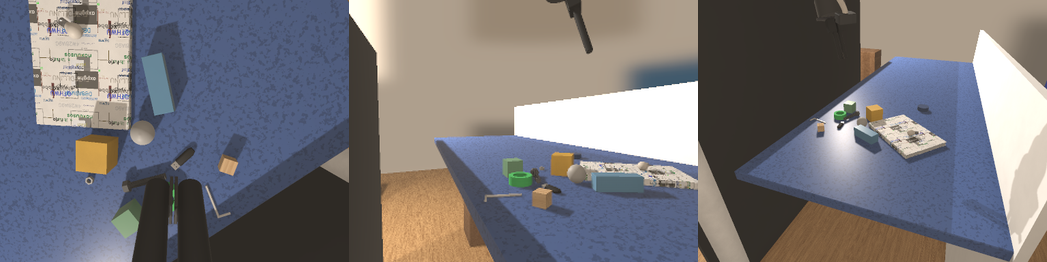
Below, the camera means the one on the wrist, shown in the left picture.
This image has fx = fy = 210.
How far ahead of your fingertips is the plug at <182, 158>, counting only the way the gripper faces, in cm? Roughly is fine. 21 cm.
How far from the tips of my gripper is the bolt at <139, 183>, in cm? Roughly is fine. 28 cm.
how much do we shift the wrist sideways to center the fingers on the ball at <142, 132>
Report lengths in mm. Left 51 mm.
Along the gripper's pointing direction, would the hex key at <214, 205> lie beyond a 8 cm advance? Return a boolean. True
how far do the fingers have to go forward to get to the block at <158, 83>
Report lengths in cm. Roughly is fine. 23 cm.
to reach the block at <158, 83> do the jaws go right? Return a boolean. False
